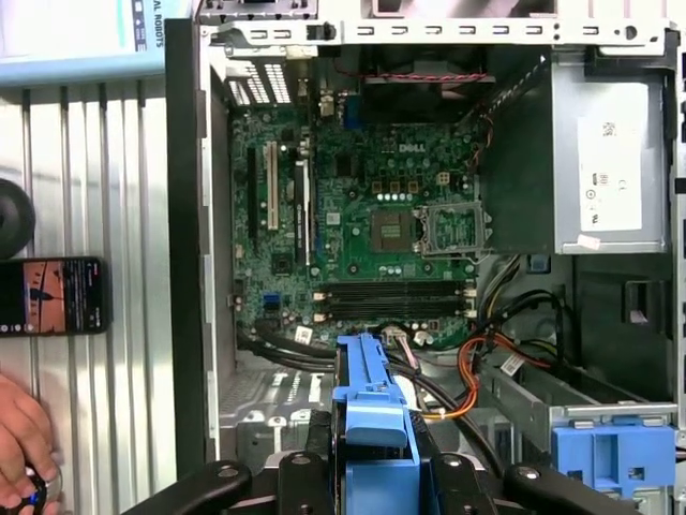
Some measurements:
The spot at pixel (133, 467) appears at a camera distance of 17.5 in.
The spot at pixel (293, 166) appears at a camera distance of 16.6 in.
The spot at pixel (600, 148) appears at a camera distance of 11.4 in.
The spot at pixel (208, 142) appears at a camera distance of 10.8 in.
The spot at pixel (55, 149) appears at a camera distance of 17.2 in.
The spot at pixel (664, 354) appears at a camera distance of 12.4 in.
